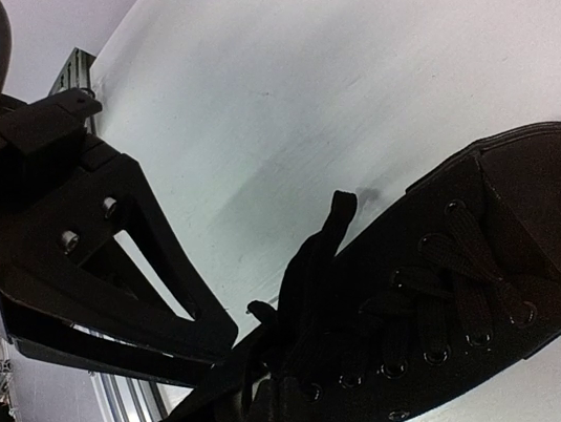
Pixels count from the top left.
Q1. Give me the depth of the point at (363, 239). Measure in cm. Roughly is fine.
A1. 16 centimeters

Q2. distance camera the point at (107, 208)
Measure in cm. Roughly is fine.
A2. 11 centimeters

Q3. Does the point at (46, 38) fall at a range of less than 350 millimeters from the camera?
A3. Nope

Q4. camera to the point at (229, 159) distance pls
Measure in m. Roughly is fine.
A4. 0.26 meters

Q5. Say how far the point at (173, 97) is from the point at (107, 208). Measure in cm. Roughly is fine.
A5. 24 centimeters

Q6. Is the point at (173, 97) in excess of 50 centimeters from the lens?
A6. Nope

